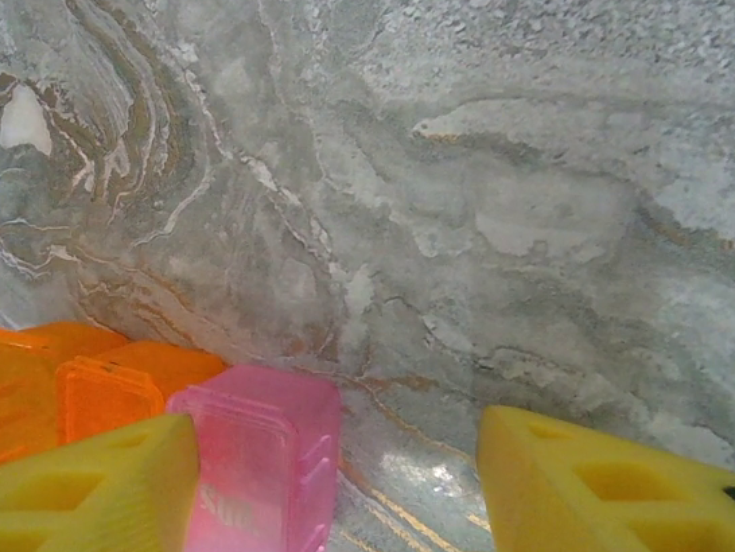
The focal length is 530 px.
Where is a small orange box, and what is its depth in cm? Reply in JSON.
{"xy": [112, 389], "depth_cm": 10.6}
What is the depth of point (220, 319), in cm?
11.9
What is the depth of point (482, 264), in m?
0.094
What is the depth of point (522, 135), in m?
0.089
